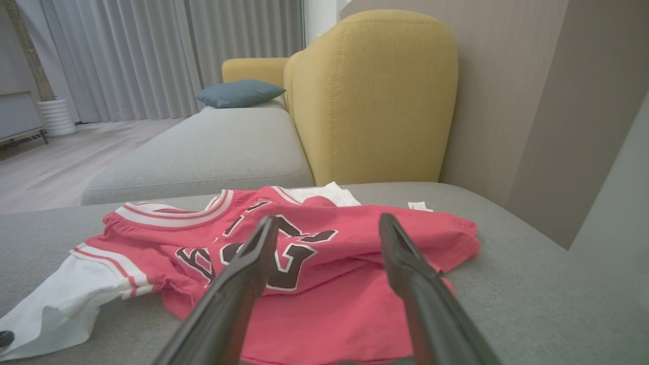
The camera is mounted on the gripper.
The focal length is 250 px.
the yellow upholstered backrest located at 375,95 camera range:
51.6 cm.
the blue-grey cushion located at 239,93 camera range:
159.8 cm.
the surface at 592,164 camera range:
47.2 cm.
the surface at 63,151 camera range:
206.1 cm.
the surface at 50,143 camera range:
232.1 cm.
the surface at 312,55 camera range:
71.0 cm.
